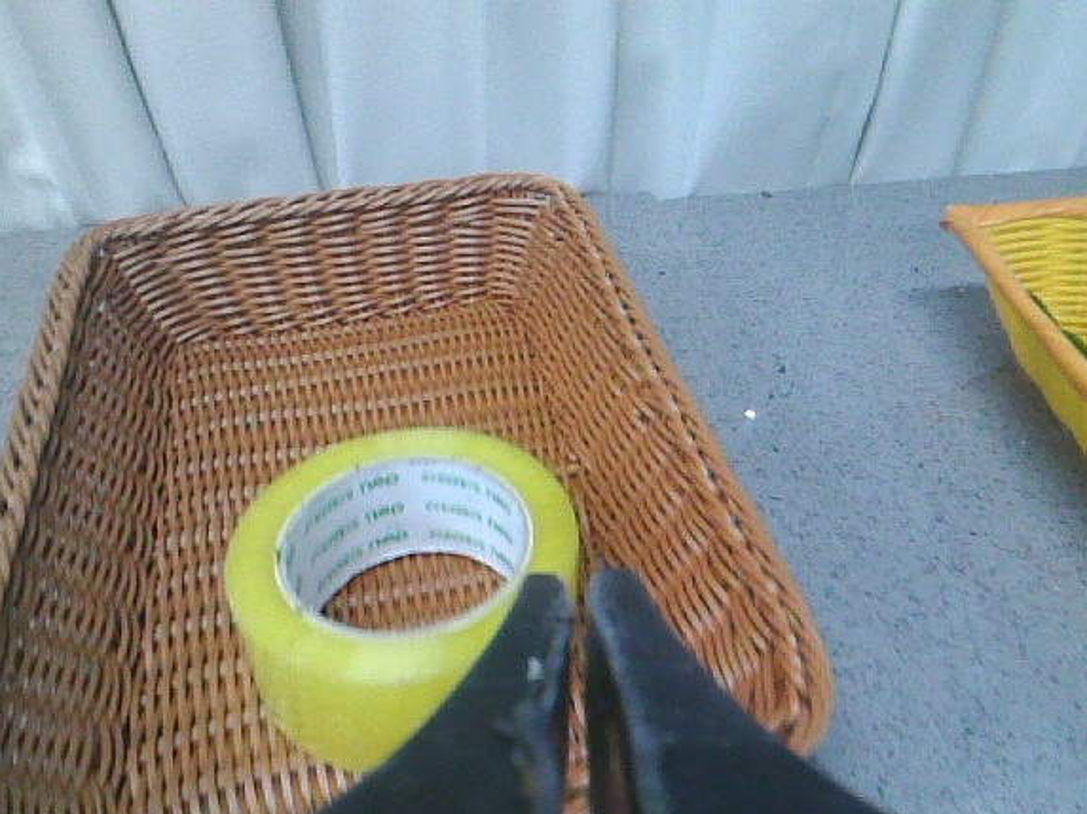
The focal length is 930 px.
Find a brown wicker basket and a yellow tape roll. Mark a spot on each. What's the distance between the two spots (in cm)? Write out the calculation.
Brown wicker basket: at (219, 342), depth: about 45.7 cm
Yellow tape roll: at (382, 498), depth: about 33.1 cm
Offset across the image: about 12.4 cm
Depth offset = 45.7 - 33.1 = 12.6 cm
Total distance = sqrt(offset across the image^2 + depth offset^2) = sqrt(12.4^2 + 12.6^2) = 17.7 cm
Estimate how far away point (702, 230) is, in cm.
57.9
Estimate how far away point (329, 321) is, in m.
0.470
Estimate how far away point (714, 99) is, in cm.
56.2
